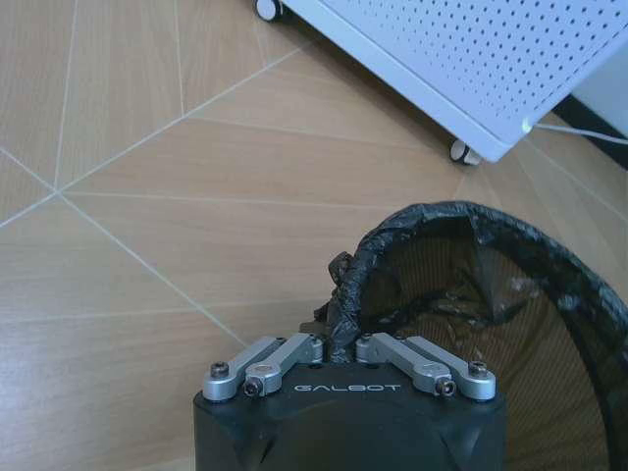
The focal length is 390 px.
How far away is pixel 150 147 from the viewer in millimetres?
507

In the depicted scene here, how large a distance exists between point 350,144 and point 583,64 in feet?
1.147

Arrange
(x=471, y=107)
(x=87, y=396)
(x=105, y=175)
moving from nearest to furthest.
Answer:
1. (x=87, y=396)
2. (x=105, y=175)
3. (x=471, y=107)

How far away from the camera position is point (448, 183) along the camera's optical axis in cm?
71.5

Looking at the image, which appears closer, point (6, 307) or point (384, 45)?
point (6, 307)

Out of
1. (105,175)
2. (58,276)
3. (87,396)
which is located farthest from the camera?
(105,175)

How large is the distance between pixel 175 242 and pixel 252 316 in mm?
125

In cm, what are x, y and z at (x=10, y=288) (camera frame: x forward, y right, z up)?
(36.3, -28.9, -4.5)

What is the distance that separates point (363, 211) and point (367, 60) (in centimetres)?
29.0

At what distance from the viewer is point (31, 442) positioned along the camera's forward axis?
0.314m

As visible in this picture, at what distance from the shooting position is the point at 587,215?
0.838 meters

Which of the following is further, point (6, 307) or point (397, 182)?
point (397, 182)

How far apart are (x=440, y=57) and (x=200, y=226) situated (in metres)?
0.465

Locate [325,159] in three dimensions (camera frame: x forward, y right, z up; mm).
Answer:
(624, 15, 132)

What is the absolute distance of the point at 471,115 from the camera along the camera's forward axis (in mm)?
655

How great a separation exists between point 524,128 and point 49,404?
72.2 cm

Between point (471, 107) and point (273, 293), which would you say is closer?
point (273, 293)

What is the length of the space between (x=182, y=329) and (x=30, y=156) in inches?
10.45

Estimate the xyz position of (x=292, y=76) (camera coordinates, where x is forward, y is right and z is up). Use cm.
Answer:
(70.3, -4.2, 30.2)

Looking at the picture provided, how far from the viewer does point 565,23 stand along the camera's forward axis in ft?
1.689

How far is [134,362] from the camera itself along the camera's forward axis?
37.2 cm

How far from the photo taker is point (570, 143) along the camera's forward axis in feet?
3.217

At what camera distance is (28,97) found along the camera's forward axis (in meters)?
0.474
